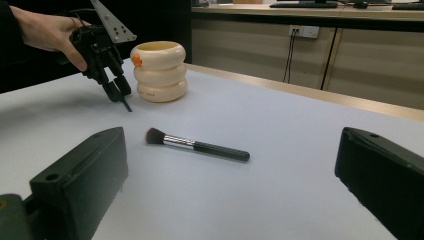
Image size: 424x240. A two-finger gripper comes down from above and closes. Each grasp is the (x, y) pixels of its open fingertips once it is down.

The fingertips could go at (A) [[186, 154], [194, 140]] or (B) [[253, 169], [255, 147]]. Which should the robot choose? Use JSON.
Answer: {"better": "A", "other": "slips"}

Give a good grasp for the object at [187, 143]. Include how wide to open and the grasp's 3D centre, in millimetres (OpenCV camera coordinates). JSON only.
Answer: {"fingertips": [[180, 160], [201, 137]], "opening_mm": 55, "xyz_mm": [-27, 38, 295]}

